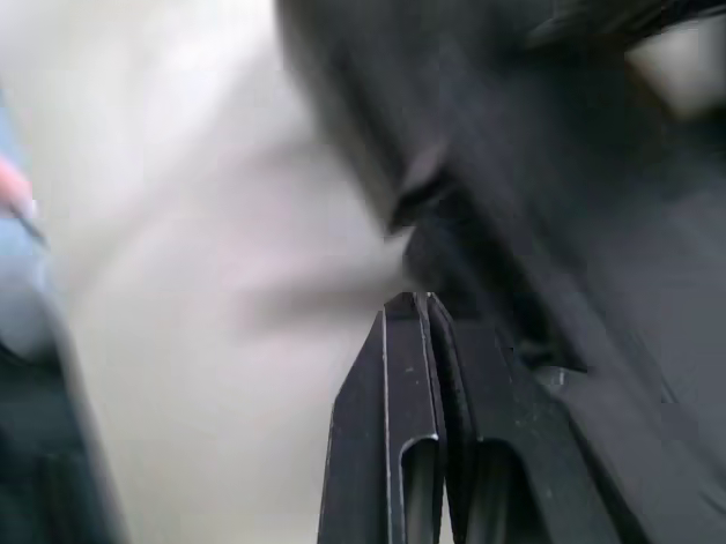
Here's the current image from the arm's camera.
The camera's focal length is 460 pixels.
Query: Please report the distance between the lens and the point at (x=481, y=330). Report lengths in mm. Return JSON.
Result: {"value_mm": 74}
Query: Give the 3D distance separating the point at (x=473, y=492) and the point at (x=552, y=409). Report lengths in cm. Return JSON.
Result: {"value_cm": 1.6}
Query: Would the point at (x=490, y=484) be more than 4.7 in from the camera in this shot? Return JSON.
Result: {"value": false}
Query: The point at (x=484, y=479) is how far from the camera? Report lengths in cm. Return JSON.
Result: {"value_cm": 6.1}
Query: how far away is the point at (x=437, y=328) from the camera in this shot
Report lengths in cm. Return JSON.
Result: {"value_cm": 7.8}
